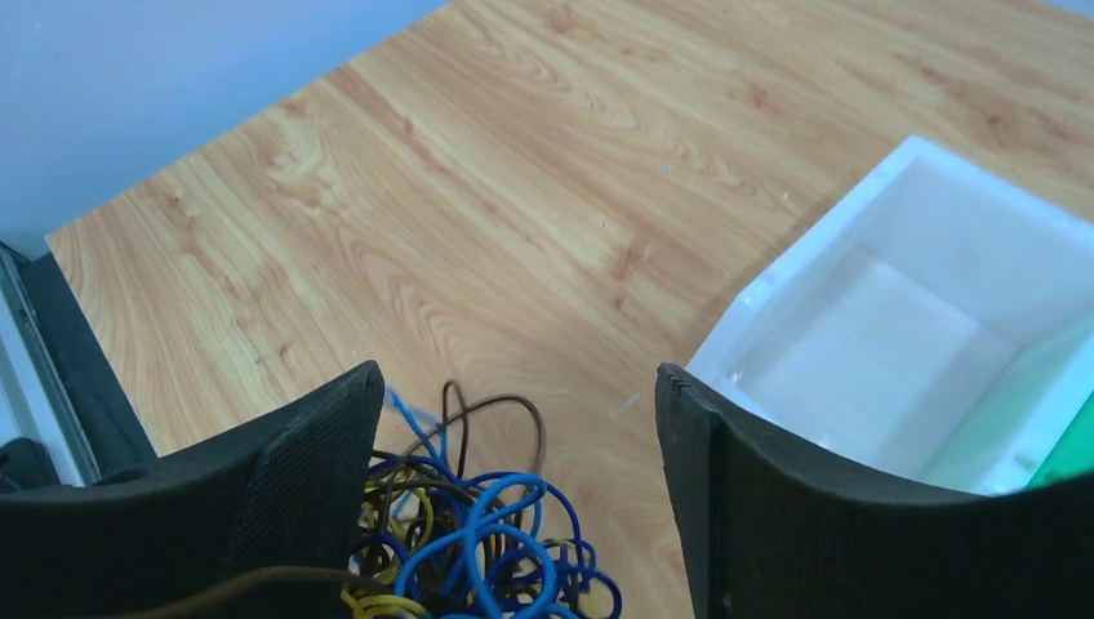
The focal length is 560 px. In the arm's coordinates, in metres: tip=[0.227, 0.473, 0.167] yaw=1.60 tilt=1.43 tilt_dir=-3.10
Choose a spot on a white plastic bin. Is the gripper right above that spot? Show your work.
White plastic bin: pixel (902, 344)
Going straight down, the gripper lands at: (557, 509)
Offset right in the image ≈ 0.195 m
Offset up in the image ≈ 0.083 m
Image right, in the arm's axes = (cos(yaw), sin(yaw)) = (cos(1.60), sin(1.60)) = (-0.029, 1.000)
Image up, in the arm's axes = (-sin(yaw), cos(yaw)) = (-1.000, -0.029)
Move = offset right × image right + offset up × image up = 0.195 × (-0.029, 1.000) + 0.083 × (-1.000, -0.029) = (-0.089, 0.193) m
Target = tip + move = (0.227, 0.473) + (-0.089, 0.193) = (0.138, 0.666) m
Length of the move = √((-0.089)² + 0.193²) = 0.213 m
Lined up (within 0.02 m)? 0.213 ≥ 0.02, so no
